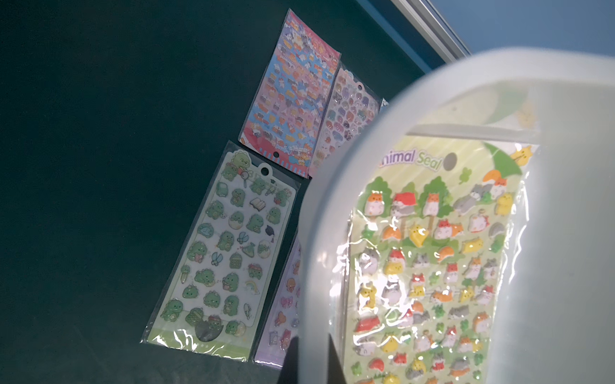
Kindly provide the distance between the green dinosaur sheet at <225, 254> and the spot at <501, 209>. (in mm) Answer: 232 mm
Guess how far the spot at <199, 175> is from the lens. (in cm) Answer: 25.3 cm
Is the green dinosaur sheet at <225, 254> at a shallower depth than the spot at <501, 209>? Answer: nope
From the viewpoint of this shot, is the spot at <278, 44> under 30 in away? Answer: yep
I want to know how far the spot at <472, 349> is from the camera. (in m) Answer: 0.135 m
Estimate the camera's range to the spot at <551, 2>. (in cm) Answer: 38.2 cm
